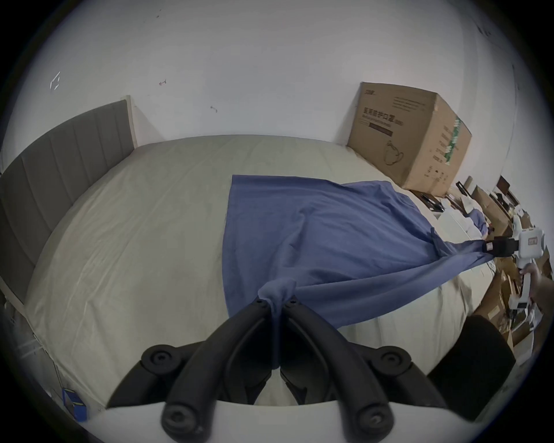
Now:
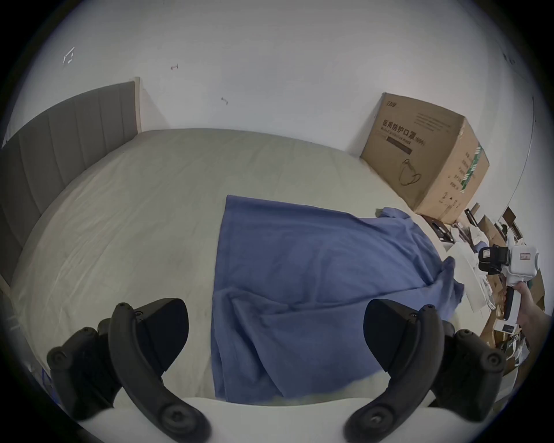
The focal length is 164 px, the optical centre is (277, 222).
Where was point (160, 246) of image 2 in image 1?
[179, 232]
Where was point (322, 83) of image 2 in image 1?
[302, 81]
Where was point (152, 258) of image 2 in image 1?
[173, 242]
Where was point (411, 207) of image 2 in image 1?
[398, 184]
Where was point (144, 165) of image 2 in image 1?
[149, 173]
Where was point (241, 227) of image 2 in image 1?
[247, 210]
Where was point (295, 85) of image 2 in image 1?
[277, 86]
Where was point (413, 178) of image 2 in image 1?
[397, 157]
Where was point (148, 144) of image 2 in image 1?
[148, 155]
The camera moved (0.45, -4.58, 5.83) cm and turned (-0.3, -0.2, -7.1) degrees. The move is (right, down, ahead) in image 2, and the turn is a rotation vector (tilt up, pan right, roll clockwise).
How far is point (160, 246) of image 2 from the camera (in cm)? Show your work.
Match in image 1: (179, 232)
Lens distortion: too large to triangulate
Depth by eye ~ 23.0 cm
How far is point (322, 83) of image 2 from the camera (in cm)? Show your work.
Match in image 1: (302, 81)
Lens distortion: too large to triangulate
Depth by eye ~ 67.6 cm
